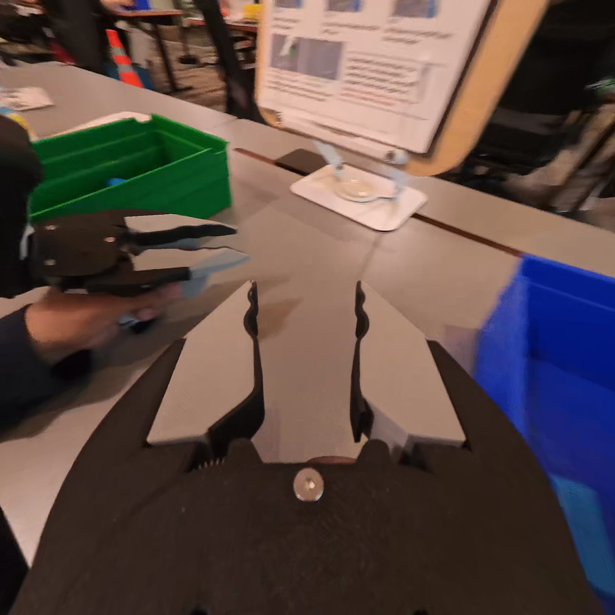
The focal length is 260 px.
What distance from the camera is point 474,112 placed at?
0.272 metres

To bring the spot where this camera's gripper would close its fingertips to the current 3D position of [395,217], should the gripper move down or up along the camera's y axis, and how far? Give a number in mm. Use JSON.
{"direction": "up", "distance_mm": 144}

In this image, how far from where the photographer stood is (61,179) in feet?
1.353

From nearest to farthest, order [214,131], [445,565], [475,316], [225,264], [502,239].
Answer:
[445,565] → [225,264] → [475,316] → [502,239] → [214,131]

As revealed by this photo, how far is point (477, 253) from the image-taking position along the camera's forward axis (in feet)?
1.310

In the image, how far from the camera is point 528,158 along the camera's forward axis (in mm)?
1437

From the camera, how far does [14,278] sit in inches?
7.14

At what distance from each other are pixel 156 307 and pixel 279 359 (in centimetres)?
13.4

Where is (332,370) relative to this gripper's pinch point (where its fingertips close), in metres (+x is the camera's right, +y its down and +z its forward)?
(0.028, 0.081, 0.121)

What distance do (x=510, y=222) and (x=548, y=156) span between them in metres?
1.532

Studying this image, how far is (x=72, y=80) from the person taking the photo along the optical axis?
0.996 metres

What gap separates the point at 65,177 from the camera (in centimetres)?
41.6

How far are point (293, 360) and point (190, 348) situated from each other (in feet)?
0.656

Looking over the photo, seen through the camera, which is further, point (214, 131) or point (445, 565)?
point (214, 131)

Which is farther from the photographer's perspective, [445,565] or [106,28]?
[106,28]

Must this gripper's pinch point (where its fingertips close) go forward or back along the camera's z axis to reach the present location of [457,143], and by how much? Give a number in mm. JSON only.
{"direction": "forward", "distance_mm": 138}

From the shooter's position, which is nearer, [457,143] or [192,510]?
[192,510]

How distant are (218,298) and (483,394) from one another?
0.311m

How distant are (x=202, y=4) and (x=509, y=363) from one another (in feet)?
5.779

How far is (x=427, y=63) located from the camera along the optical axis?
0.277 m

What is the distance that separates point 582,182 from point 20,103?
280.4 cm

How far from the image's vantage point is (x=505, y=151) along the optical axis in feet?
4.871

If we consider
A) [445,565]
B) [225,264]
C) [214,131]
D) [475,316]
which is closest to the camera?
[445,565]

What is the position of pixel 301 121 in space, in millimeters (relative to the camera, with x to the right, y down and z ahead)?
(-9, -271, 375)

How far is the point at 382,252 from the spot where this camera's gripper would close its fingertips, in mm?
281

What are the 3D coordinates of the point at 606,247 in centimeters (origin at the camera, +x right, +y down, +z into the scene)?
(48.2, -9.7, 41.5)

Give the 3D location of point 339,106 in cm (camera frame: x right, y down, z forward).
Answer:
(4.3, -26.9, 34.5)
